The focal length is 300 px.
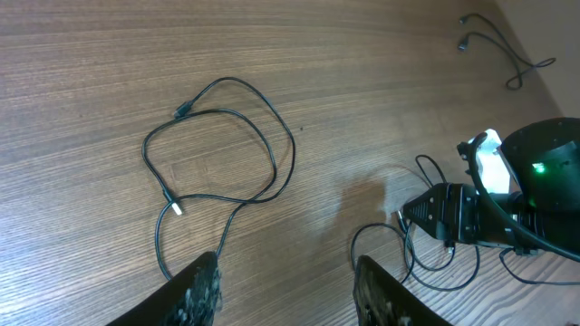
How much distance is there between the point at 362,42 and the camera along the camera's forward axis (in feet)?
1.755

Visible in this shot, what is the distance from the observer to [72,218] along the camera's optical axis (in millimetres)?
278

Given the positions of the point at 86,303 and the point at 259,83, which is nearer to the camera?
the point at 86,303

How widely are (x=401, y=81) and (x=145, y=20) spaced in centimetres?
42.9

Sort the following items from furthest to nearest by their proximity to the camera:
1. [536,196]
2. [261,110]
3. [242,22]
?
[242,22] → [261,110] → [536,196]

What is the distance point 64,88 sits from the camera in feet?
1.023

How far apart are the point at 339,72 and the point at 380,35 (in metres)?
0.153

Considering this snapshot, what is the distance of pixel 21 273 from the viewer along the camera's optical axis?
25.1cm

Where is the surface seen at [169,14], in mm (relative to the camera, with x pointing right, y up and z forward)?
(-163, 202, 393)

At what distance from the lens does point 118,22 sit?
0.360 m

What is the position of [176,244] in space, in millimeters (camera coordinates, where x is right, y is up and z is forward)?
(-119, -85, 306)

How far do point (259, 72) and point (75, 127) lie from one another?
9.18 inches

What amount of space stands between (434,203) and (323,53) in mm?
289

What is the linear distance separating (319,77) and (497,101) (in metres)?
0.465

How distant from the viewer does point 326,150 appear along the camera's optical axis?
1.387 feet

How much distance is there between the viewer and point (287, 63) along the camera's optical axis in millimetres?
447

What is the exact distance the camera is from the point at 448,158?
20.63 inches

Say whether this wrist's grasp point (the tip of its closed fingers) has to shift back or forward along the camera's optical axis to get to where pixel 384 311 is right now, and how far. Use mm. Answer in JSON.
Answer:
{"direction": "back", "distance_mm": 27}

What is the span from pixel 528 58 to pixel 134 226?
1.014m

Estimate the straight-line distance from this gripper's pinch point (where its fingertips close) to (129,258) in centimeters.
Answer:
25.3

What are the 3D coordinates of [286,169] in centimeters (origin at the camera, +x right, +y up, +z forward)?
(-0.5, -0.8, 38.7)

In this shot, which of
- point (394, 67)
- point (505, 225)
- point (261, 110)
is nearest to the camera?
point (505, 225)

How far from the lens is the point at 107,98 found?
32.6 centimetres

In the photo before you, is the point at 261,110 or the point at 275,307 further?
the point at 261,110

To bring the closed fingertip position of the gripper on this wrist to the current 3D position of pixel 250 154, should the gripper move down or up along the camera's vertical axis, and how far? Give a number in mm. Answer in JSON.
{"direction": "up", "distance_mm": 46}

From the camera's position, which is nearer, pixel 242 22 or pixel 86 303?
pixel 86 303

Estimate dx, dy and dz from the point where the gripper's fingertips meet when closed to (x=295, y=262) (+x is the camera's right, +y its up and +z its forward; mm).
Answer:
(7, -84, 256)
